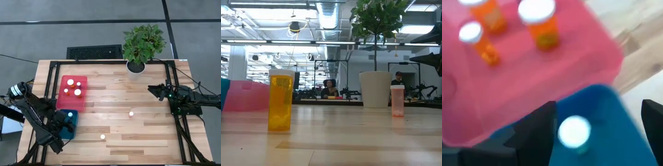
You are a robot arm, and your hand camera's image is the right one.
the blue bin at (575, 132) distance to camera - 7 inches
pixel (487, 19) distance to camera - 12 inches
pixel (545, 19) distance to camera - 9 inches
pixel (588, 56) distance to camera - 11 inches
